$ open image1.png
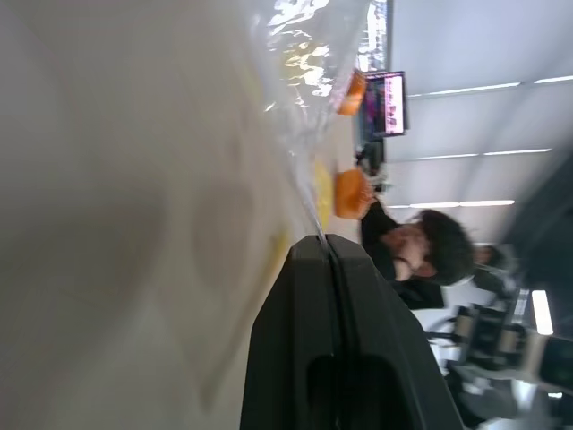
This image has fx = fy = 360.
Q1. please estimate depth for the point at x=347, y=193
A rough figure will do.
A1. That's 46 cm.

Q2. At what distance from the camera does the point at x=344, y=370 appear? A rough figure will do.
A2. 6 cm.

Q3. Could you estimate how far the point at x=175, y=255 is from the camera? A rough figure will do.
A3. About 11 cm.

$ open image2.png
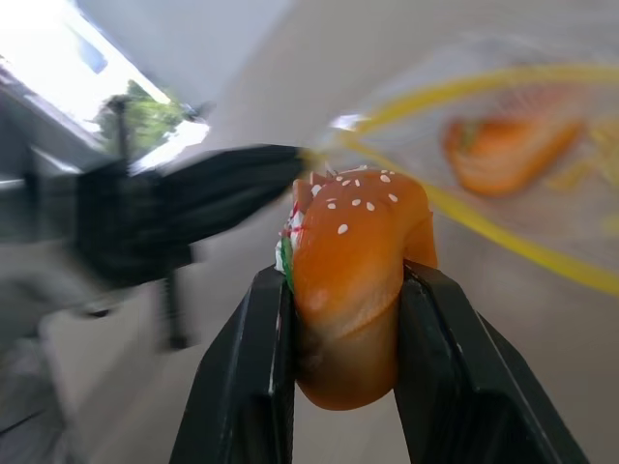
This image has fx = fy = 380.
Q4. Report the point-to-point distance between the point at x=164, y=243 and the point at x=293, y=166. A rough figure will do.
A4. About 7 cm apart.

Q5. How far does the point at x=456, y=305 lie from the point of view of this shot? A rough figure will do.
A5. Approximately 7 cm.

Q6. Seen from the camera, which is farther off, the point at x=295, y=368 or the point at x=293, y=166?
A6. The point at x=293, y=166 sits farther back.

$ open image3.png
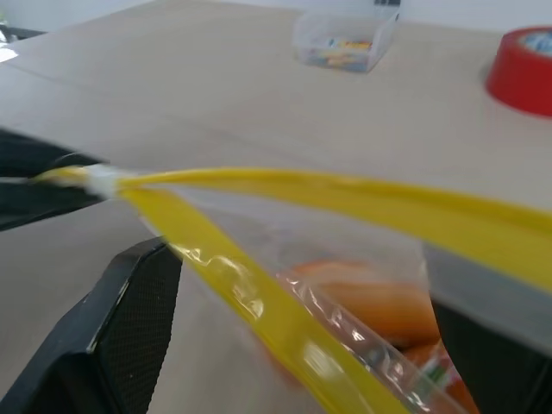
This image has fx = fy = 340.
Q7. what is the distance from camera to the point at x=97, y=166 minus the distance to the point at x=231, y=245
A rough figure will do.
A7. Something like 2 cm.

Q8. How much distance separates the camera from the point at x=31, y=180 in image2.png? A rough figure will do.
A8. 16 cm.

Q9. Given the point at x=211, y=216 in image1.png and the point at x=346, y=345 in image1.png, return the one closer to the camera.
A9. Pretty sure it's the point at x=346, y=345 in image1.png.

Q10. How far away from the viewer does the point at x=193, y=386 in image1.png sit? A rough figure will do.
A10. About 11 cm.

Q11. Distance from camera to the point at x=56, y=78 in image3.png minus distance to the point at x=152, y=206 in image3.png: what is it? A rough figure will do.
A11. Roughly 34 cm farther from the camera.

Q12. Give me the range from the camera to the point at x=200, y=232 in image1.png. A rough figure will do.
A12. It's 12 cm away.

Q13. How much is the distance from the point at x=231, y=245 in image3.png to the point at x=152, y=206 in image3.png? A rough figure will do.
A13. Somewhere around 2 cm.

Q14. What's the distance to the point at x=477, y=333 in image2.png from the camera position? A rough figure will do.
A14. The point at x=477, y=333 in image2.png sits about 6 cm away.

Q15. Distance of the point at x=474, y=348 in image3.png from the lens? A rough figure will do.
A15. That's 7 cm.

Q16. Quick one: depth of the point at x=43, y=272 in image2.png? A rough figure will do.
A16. Somewhere near 17 cm.

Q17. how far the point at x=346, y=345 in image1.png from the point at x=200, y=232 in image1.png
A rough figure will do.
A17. Close to 7 cm.

